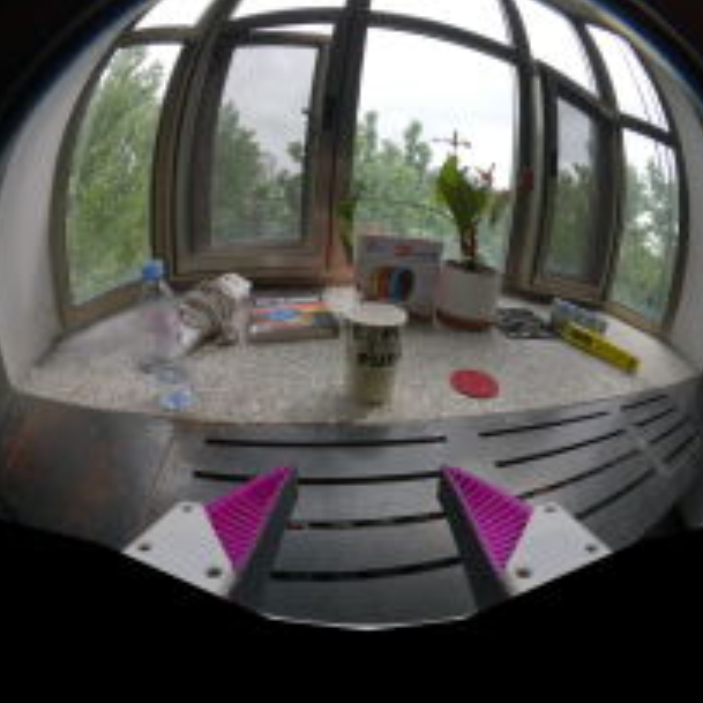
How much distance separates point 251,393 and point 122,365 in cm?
32.4

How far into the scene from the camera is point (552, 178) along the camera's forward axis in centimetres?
80.1

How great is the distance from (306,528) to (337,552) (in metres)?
0.05

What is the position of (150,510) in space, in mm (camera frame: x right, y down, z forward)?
(-224, 172, 238)

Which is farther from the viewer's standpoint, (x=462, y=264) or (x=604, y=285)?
(x=604, y=285)

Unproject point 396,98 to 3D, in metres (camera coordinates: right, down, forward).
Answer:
(0.139, -0.873, 0.753)

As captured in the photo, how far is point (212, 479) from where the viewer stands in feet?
1.02

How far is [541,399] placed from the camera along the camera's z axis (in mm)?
459

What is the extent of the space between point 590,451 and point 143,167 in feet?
4.58

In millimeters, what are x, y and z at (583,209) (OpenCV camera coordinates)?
(1019, -643, 925)

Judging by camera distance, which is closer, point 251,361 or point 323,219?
point 251,361

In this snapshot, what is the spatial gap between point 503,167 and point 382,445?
110.5cm

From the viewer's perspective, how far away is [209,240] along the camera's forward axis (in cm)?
92.4

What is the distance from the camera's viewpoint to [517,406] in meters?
0.44

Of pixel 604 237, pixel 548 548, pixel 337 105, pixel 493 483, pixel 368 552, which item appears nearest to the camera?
pixel 548 548

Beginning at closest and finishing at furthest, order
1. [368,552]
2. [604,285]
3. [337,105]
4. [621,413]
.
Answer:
[368,552] < [621,413] < [337,105] < [604,285]

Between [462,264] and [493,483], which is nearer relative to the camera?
[493,483]

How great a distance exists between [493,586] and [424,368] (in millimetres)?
496

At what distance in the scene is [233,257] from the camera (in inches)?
35.46

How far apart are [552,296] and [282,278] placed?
3.564 ft

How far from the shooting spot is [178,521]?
3.29 inches

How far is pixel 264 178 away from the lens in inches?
33.30

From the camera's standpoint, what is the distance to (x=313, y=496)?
0.29 metres
